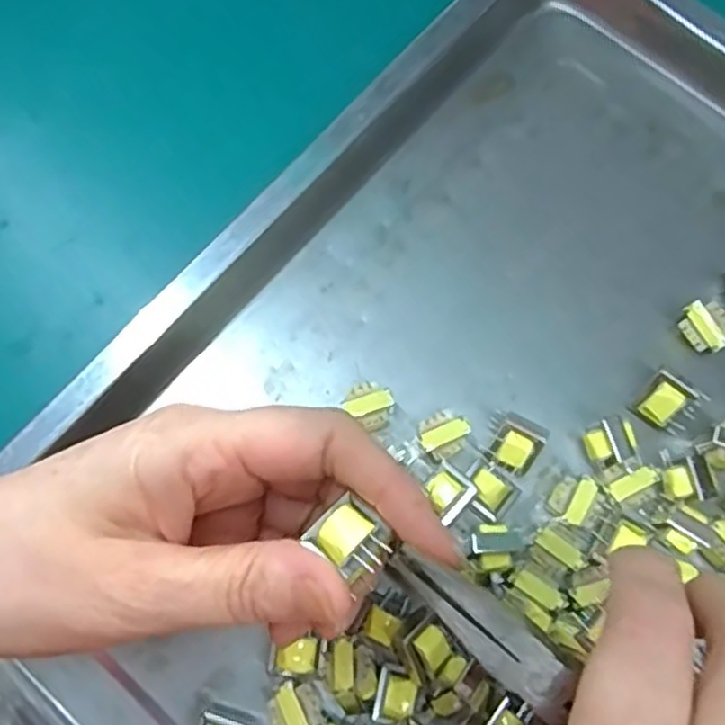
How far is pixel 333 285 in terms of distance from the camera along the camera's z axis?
285 millimetres

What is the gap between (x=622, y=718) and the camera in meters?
0.147

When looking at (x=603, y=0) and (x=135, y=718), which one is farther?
(x=603, y=0)

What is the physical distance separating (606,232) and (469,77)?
89 millimetres

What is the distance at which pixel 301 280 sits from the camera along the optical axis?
0.284 meters

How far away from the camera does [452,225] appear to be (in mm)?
292

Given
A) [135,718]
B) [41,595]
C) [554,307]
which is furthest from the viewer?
[554,307]

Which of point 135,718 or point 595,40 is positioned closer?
point 135,718

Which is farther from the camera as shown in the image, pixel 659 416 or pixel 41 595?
pixel 659 416

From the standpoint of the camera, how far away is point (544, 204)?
29.4 centimetres

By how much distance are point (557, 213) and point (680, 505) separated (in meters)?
0.125

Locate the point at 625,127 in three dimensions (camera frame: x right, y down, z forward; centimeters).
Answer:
(11.3, -10.1, 30.2)

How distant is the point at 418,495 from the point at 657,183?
195 millimetres

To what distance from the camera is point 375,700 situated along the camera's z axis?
23.7 cm

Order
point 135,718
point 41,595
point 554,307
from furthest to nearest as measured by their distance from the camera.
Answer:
point 554,307
point 135,718
point 41,595

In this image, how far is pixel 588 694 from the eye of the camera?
153 mm

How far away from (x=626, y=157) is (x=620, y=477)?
0.138 meters

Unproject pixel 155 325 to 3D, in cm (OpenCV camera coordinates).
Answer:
(-7.7, -1.4, 26.1)

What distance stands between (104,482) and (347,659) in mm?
112

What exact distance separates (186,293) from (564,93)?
183 millimetres

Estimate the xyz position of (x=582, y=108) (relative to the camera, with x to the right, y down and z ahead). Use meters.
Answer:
(0.095, -0.110, 0.304)

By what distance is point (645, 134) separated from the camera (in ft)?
0.983

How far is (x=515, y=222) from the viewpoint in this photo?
11.51 inches
